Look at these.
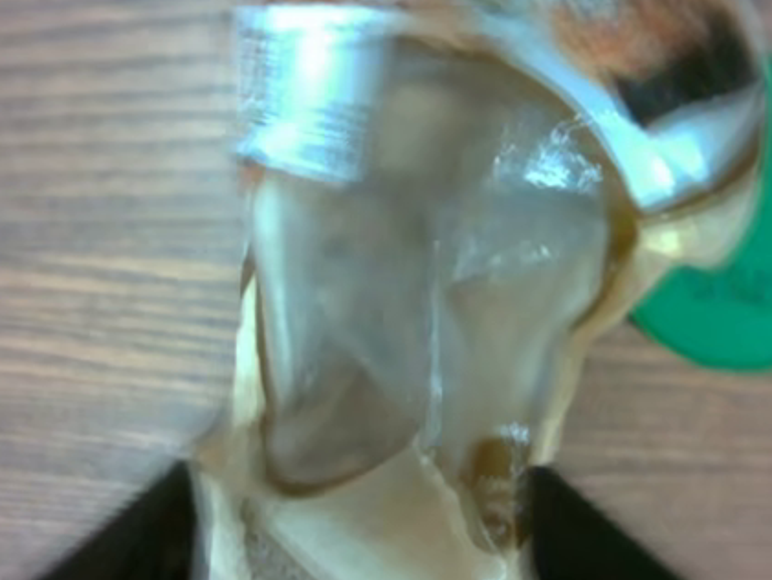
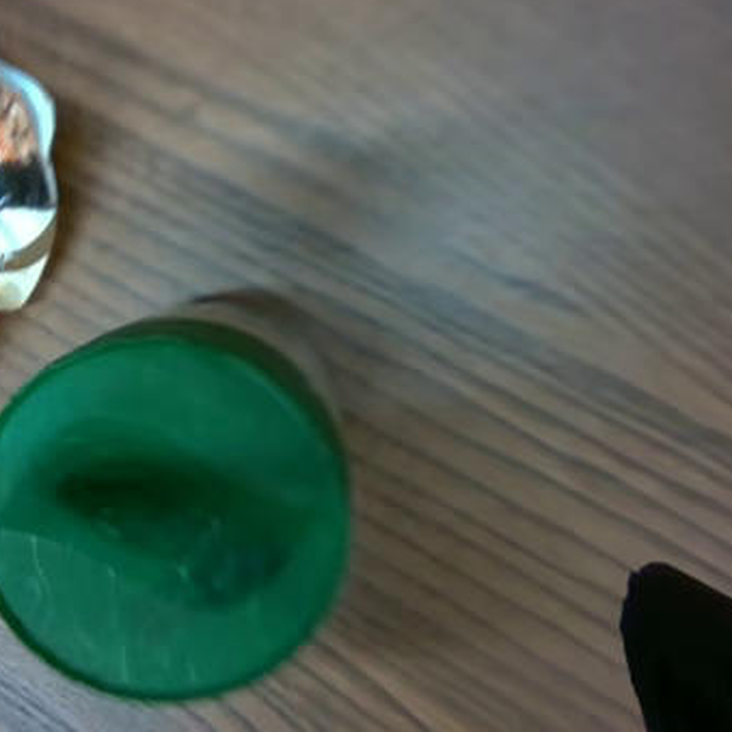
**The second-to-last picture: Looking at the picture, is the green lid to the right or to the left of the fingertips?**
right

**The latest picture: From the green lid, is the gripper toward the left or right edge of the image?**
right

